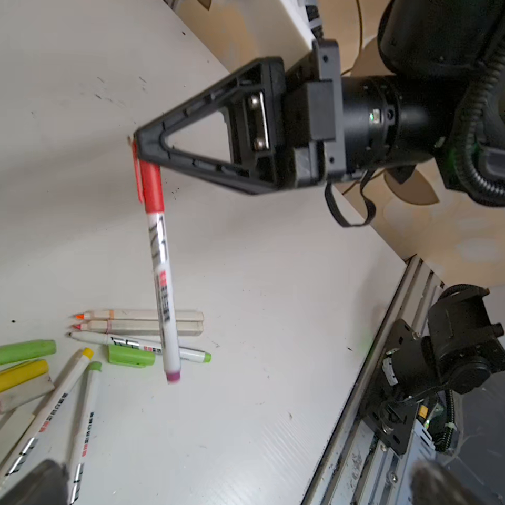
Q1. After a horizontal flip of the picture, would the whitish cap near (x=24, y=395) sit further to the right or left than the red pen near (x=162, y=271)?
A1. right

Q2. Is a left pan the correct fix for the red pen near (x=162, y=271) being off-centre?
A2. yes

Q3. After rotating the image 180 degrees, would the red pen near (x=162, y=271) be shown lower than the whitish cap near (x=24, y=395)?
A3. yes

